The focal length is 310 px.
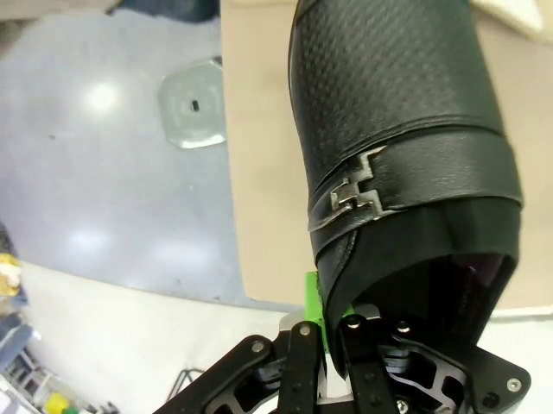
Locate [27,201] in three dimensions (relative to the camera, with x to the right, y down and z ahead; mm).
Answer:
(-1905, -153, 1771)

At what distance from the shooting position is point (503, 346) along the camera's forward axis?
453 mm

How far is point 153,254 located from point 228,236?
0.523m

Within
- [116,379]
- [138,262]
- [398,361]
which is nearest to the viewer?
[398,361]

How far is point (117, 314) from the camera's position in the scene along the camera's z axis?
1.961 m

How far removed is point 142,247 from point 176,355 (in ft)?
2.841

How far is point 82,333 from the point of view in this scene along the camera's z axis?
7.336 ft

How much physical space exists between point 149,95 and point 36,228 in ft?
5.014

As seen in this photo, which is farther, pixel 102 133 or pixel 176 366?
pixel 176 366

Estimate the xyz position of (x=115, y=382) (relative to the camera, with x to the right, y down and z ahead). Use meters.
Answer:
(-1.670, 1.602, 2.513)

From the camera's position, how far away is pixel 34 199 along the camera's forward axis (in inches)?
68.67

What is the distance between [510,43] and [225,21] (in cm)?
35.6

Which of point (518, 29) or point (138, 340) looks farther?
point (138, 340)

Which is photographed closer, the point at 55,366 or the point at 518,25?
the point at 518,25

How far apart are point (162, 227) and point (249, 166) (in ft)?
4.372

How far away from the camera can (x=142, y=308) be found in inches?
73.26

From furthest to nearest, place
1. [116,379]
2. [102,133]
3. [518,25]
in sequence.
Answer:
[116,379] → [102,133] → [518,25]

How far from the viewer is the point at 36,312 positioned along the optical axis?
7.772 feet

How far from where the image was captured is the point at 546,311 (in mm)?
403

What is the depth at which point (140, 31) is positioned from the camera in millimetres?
1143

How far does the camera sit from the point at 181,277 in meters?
1.716

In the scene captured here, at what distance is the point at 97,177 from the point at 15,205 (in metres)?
1.110

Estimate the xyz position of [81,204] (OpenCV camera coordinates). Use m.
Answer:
(-1.247, -0.106, 1.657)
